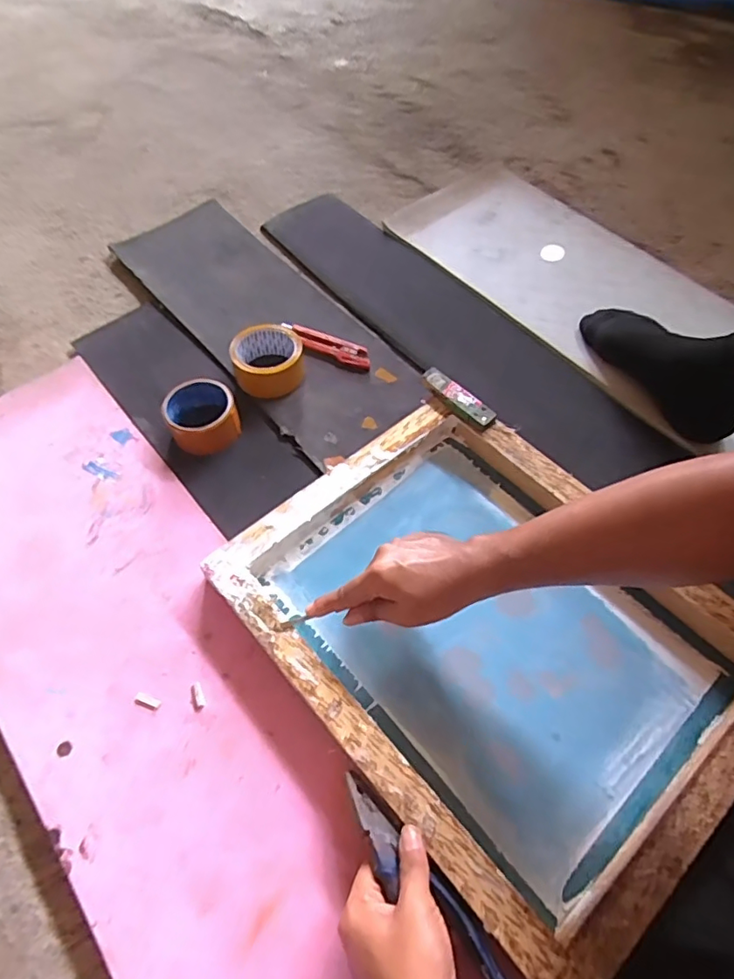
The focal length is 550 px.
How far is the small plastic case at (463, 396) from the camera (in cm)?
68.1
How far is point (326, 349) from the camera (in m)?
0.78
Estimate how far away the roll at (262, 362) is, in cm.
74.0
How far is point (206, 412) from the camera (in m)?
0.68
